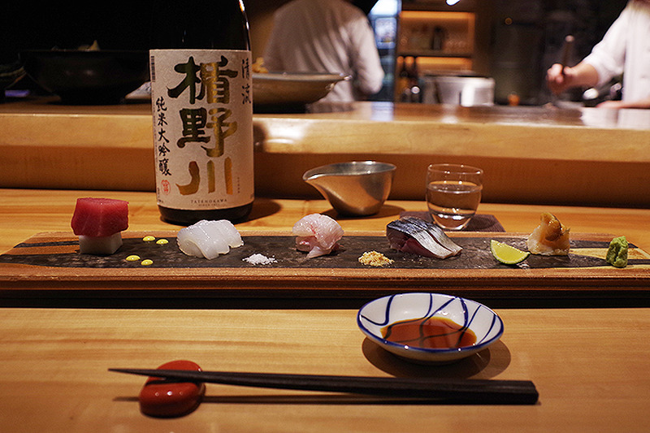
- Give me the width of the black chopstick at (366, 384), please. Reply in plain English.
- My estimate is 0.9 cm.
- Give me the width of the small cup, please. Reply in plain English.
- My estimate is 4.7 cm.
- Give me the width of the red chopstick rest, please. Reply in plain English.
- My estimate is 3.5 cm.
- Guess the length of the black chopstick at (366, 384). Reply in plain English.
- I'd put the black chopstick at (366, 384) at 22.7 cm.
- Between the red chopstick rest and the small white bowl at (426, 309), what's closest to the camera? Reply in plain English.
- It's the red chopstick rest.
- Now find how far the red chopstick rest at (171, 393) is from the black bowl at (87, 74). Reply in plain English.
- It comes to 53.2 cm.
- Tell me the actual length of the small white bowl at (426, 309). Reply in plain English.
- I'd put the small white bowl at (426, 309) at 8.9 cm.
